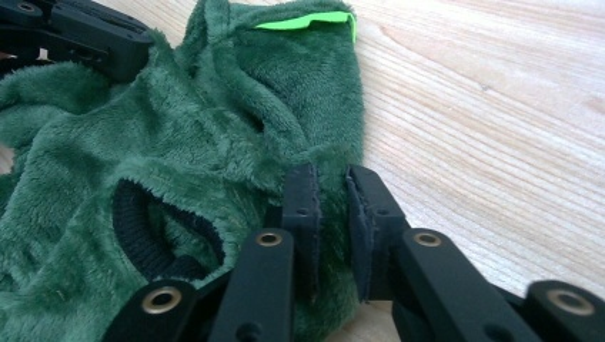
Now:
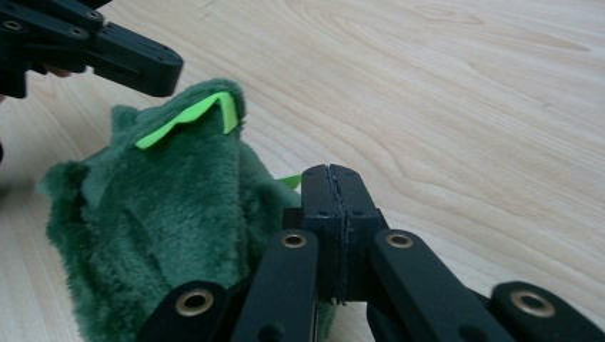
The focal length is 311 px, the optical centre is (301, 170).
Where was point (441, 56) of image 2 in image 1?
hidden
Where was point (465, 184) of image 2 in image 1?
hidden
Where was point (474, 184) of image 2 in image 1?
hidden
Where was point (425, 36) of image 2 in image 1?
out of view
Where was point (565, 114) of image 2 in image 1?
[517, 104]
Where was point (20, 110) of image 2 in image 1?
out of view
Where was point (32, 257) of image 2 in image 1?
out of view
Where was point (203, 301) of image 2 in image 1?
on the gripper
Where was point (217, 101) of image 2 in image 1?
moved
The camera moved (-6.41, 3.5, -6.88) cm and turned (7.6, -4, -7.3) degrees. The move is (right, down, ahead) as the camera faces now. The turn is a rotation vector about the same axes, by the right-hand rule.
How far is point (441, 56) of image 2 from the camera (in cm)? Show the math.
Match in image 1: hidden, so can't triangulate
Depth: about 23.4 cm
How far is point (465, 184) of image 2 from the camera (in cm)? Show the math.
Match in image 1: hidden, so can't triangulate
Depth: about 17.2 cm
